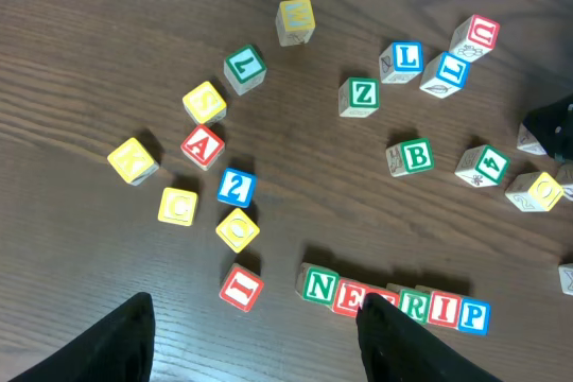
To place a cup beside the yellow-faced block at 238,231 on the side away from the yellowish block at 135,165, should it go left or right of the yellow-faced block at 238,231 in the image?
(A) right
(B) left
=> A
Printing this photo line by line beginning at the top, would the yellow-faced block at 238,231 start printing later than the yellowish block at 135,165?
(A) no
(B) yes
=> B
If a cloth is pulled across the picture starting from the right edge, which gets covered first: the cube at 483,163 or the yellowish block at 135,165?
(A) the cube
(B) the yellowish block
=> A
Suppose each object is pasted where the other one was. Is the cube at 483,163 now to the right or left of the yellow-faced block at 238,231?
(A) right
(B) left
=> B
